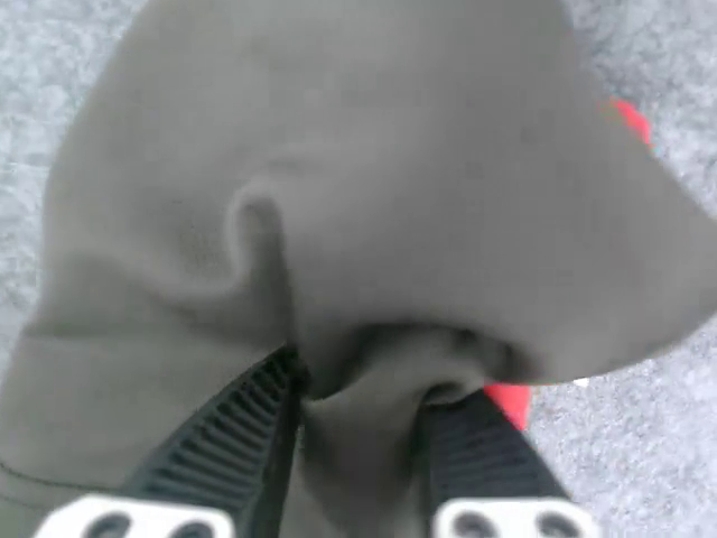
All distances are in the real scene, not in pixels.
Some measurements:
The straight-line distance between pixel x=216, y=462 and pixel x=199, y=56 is 10 centimeters.
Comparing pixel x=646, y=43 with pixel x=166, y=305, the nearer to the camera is pixel x=166, y=305.
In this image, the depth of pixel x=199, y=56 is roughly 13 centimeters.
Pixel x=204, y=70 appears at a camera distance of 13 centimeters.
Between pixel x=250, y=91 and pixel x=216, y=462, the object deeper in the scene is pixel x=250, y=91.
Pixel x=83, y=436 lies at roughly 16 centimeters from the camera.
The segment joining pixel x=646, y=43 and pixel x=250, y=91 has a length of 14 centimeters.
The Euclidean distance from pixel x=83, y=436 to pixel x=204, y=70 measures 12 centimeters.
